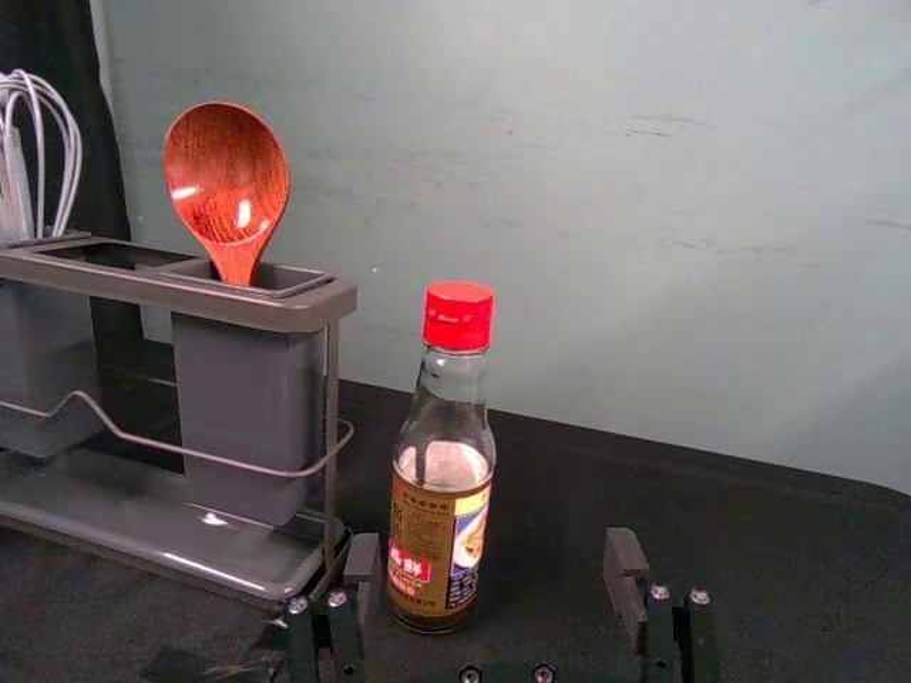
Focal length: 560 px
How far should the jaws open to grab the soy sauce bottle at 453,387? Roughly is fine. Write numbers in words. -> Forty-seven millimetres.
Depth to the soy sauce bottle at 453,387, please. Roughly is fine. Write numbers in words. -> Two hundred forty-two millimetres.
